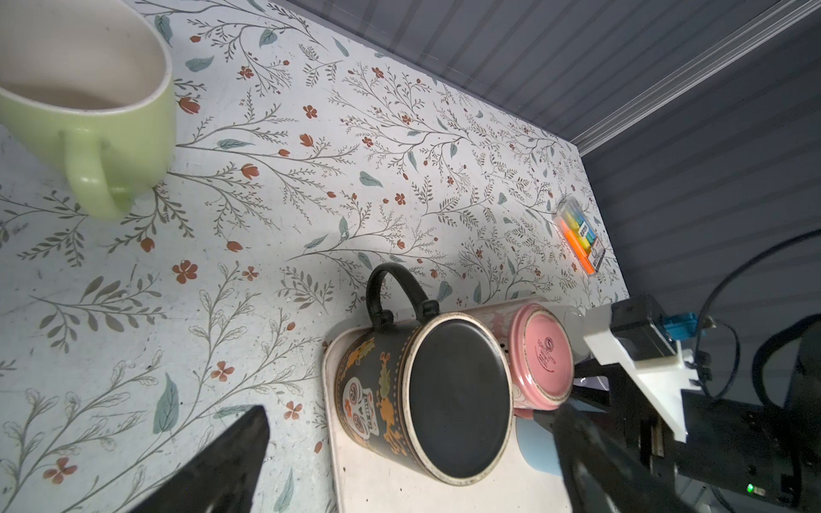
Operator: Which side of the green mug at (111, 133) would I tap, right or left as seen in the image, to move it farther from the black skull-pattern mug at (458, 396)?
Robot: right
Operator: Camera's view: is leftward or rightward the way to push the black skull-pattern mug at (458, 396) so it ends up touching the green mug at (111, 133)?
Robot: leftward
